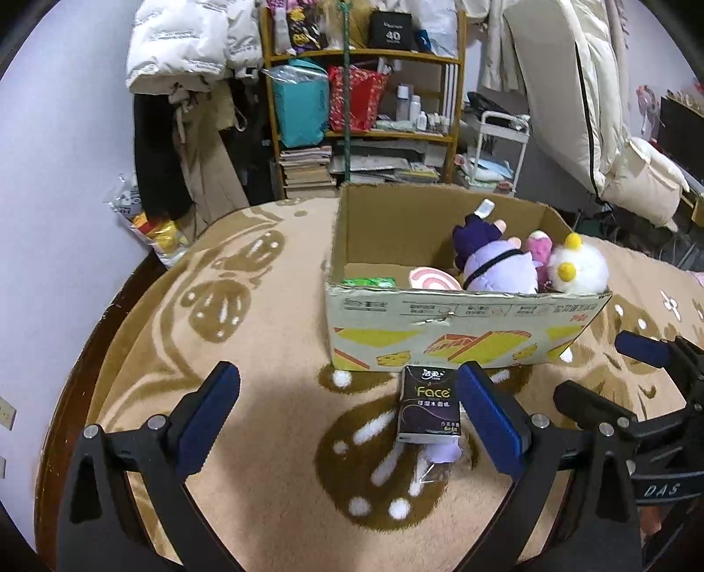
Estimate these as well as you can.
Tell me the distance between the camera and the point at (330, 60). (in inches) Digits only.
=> 27.7
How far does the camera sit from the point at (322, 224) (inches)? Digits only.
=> 16.5
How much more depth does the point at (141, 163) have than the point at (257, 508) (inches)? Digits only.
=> 19.0
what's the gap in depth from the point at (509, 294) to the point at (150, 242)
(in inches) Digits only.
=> 27.4
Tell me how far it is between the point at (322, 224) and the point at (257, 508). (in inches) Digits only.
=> 15.1
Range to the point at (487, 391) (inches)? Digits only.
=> 3.3
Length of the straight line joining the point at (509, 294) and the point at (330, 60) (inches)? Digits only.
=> 38.9
